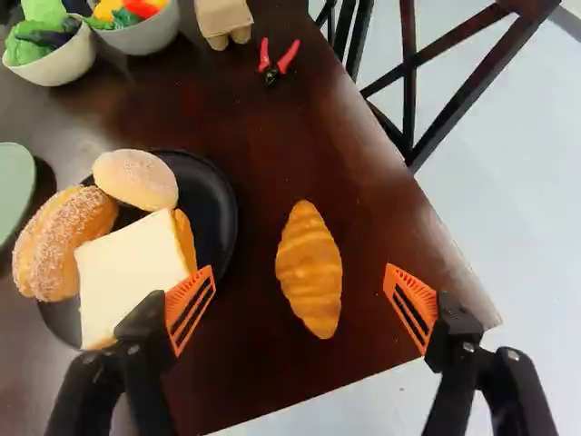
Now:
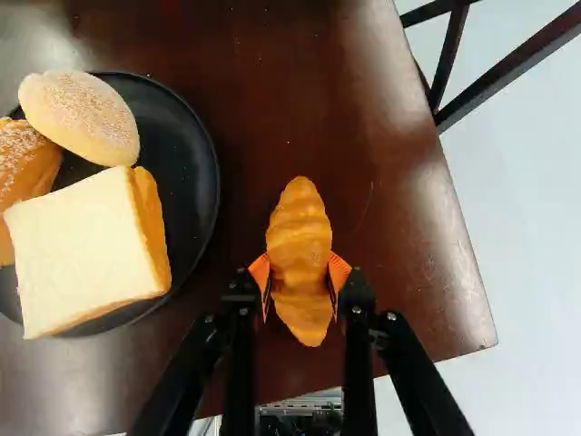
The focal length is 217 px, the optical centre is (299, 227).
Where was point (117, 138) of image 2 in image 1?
[165, 190]
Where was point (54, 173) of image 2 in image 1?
[111, 224]
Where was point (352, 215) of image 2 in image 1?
[346, 227]
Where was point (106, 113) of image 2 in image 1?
[157, 174]
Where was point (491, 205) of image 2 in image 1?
[496, 226]
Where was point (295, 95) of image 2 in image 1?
[289, 148]
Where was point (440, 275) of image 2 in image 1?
[433, 267]
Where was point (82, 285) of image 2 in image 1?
[134, 299]
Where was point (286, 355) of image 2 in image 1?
[305, 356]
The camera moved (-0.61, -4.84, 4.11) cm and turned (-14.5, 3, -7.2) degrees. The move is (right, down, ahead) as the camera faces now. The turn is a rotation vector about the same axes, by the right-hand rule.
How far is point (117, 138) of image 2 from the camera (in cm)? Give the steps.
Match in image 1: (165, 190)
Lens distortion: small
Corrected for the turn = (165, 190) rotated by (14.5, -3, 7.2) degrees = (145, 107)
Parallax in y = 107 − 138 = -31 px
Pixels from centre = 107 − 227 = -120 px
Depth = (focal length × move down − pixels from centre × move ahead) ÷ parallax = (217 × (-4.84) − (-120) × 4.11) ÷ (-31) = (-1050.28 − (-493.2)) ÷ (-31) = -557.08 ÷ (-31) = 18.0 cm
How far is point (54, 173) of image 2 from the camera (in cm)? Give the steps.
Match in image 1: (111, 224)
Lens distortion: too large to triangulate
Depth by eye ≈ 20.7 cm
